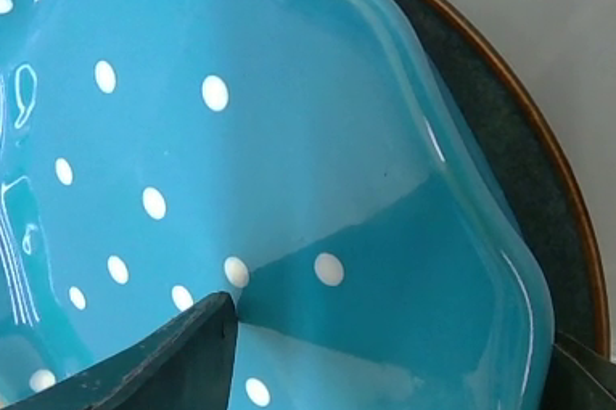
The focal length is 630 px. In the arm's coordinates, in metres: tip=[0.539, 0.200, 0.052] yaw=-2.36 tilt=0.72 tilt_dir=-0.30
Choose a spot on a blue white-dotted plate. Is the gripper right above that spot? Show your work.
Blue white-dotted plate: at (179, 106)
Going straight down, the gripper lands at: (362, 323)
Error right in the picture ≈ -0.039 m
Error up in the picture ≈ 0.050 m
Picture right, in the arm's axes = (cos(yaw), sin(yaw)) = (cos(-2.36), sin(-2.36)) = (-0.710, -0.704)
Picture up, in the arm's axes = (-sin(yaw), cos(yaw)) = (0.704, -0.710)
Move = error right × picture right + error up × picture up = -0.039 × (-0.710, -0.704) + 0.050 × (0.704, -0.710) = (0.063, -0.008) m
Target = tip + move = (0.539, 0.200) + (0.063, -0.008) = (0.602, 0.192) m
Distance to move = √(0.063² + (-0.008)²) = 0.064 m
Lined up (within 0.02 m)? 0.064 ≥ 0.02, so no
